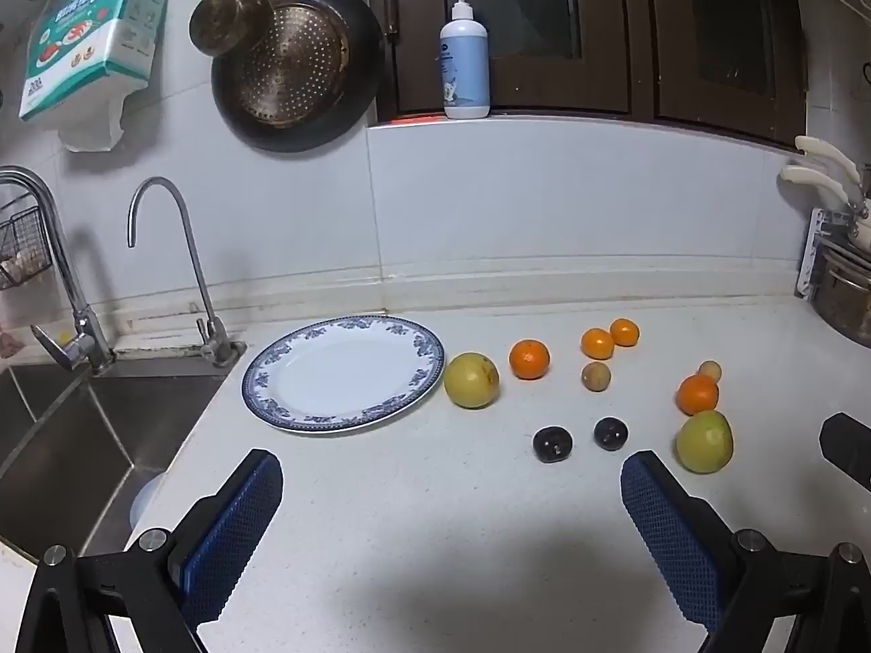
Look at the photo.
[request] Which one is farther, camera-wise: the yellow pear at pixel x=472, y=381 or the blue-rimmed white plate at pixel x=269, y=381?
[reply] the blue-rimmed white plate
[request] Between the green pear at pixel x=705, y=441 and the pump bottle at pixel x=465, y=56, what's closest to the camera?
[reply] the green pear
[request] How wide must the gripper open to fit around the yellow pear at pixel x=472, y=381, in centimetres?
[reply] 4.9 cm
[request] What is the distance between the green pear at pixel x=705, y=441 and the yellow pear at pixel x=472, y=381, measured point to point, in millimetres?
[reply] 196 mm
